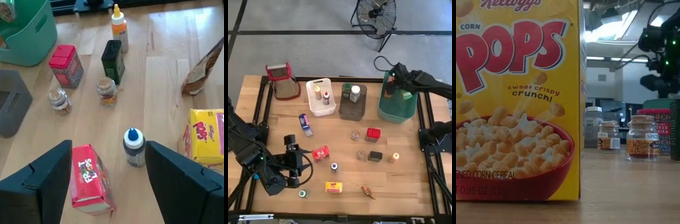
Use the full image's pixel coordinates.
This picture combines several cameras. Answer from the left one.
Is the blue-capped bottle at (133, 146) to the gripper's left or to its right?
Right
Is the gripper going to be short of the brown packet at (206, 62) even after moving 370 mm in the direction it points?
No
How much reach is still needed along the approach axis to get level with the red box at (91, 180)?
105 mm
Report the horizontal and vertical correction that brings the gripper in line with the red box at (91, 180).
9 mm to the left and 104 mm down
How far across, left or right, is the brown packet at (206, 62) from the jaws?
187 mm to the right
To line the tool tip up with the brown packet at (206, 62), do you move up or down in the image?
Up
